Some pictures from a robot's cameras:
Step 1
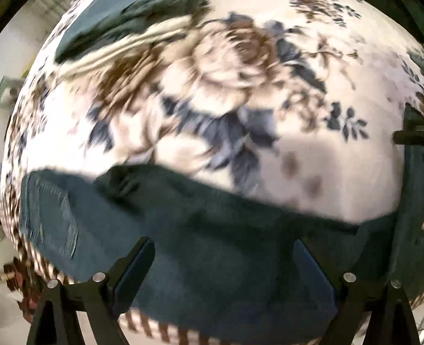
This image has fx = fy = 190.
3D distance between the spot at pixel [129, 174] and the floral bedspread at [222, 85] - 8.1 inches
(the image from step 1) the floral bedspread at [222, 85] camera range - 11.2 inches
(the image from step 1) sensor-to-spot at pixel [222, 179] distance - 10.4 inches
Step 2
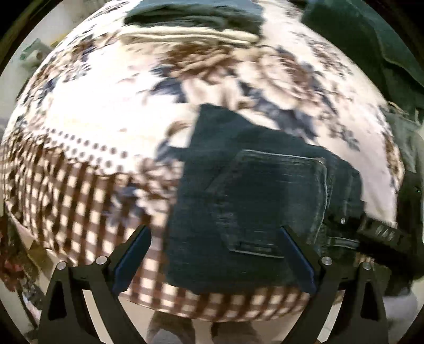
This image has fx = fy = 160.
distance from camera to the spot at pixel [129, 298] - 6.6 inches
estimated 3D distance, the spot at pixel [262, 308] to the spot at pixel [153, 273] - 6.9 inches
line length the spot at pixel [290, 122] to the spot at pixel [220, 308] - 13.2 inches
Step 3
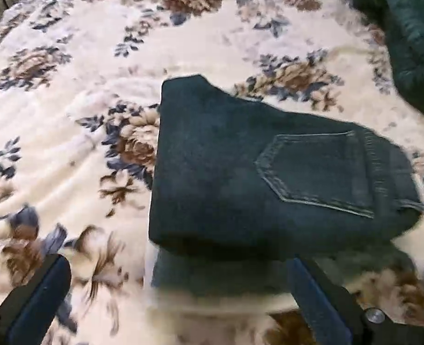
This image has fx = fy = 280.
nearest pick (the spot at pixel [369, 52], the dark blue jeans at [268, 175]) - the dark blue jeans at [268, 175]
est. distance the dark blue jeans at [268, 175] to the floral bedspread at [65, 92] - 17.4 inches
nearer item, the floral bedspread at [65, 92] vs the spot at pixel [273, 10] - the floral bedspread at [65, 92]
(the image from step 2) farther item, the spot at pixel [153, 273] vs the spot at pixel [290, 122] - the spot at pixel [290, 122]
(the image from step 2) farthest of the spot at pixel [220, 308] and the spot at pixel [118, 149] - the spot at pixel [118, 149]
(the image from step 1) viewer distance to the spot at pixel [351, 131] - 9.5 inches
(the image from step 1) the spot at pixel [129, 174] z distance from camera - 10.7 inches
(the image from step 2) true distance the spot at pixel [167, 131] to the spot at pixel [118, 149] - 3.4 inches
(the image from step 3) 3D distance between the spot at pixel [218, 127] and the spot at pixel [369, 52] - 24.0 inches
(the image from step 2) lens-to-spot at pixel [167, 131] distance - 9.3 inches
